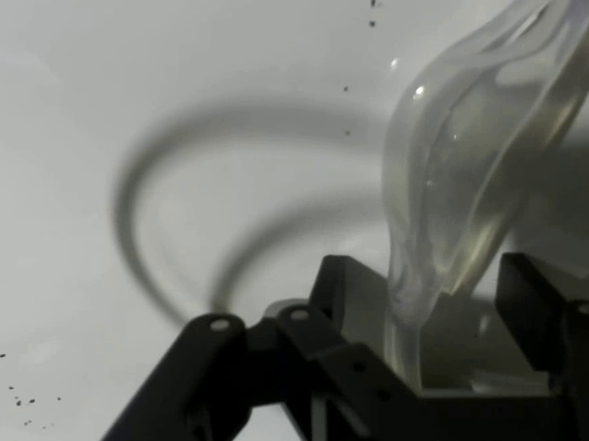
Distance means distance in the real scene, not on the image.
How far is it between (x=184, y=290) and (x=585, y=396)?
4.65 inches

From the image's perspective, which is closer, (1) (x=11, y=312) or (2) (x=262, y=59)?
(2) (x=262, y=59)

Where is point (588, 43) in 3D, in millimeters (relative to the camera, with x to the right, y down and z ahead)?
(76, -46, 123)

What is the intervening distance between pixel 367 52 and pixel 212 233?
0.07 metres

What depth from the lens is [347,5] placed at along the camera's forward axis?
0.405ft

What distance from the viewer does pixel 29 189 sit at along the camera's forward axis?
0.486 feet

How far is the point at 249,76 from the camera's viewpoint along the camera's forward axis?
13.2 centimetres

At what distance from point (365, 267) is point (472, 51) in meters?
0.07

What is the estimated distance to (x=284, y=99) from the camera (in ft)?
0.44

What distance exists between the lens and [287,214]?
0.491 feet

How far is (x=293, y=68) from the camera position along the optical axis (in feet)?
0.43

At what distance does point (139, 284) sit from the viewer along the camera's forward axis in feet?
0.53

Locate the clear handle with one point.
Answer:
[458,158]

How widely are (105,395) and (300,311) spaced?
0.10 m

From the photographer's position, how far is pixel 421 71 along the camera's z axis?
5.06 inches

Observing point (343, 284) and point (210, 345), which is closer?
point (210, 345)

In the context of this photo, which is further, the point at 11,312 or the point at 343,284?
the point at 11,312

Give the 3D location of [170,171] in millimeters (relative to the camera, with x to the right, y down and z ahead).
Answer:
(-35, -14, 145)
